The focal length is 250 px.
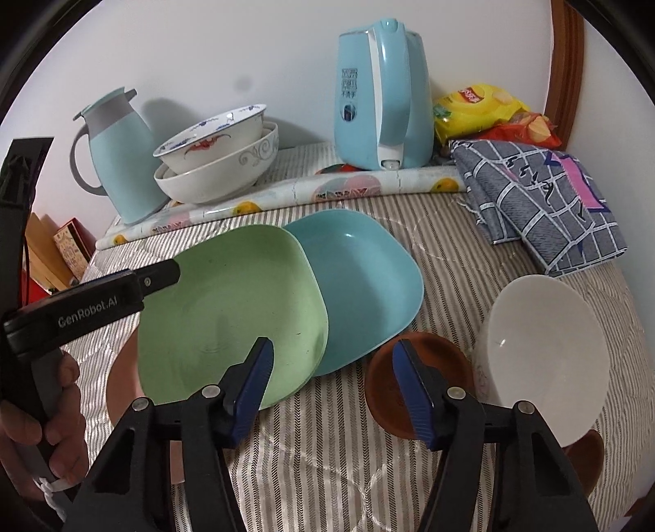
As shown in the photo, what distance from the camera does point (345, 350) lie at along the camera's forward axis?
7.04 inches

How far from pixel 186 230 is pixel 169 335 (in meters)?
0.196

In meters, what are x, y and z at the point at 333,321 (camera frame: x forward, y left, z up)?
(0.202, 0.000, -0.034)

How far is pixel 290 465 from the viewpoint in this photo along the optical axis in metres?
0.142

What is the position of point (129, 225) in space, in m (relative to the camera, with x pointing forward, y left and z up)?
(0.342, 0.370, 0.098)

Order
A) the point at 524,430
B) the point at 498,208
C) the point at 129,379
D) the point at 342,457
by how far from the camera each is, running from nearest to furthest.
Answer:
the point at 524,430, the point at 342,457, the point at 129,379, the point at 498,208

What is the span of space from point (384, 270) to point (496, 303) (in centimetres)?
10.3

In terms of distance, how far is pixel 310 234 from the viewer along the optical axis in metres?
0.242

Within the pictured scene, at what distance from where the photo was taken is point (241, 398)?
7.1 cm

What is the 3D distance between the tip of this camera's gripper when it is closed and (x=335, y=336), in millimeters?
64

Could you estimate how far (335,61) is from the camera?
29.7cm

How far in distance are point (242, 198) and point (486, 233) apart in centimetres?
29.3

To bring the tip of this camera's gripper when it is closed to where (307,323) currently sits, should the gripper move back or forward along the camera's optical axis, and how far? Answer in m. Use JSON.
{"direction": "forward", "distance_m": 0.028}

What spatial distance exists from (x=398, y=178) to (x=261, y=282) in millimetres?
199

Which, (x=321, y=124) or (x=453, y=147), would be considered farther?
(x=321, y=124)

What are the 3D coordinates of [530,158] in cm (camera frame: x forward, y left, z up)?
(22.0, -25.2, 15.4)

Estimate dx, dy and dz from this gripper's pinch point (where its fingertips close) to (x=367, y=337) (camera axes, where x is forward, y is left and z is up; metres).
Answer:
(0.058, -0.025, -0.008)

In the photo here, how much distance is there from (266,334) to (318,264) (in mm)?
90

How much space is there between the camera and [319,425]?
159 mm

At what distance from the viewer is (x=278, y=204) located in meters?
0.291

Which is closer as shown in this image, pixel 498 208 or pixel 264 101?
pixel 498 208

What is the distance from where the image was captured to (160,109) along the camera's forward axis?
0.307m

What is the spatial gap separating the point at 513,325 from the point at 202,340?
23.2 centimetres

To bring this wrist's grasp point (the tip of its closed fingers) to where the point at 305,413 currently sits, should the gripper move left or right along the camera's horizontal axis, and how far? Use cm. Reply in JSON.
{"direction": "left", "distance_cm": 2.1}

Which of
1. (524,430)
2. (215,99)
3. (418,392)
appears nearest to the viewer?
(524,430)

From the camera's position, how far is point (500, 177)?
0.205 m
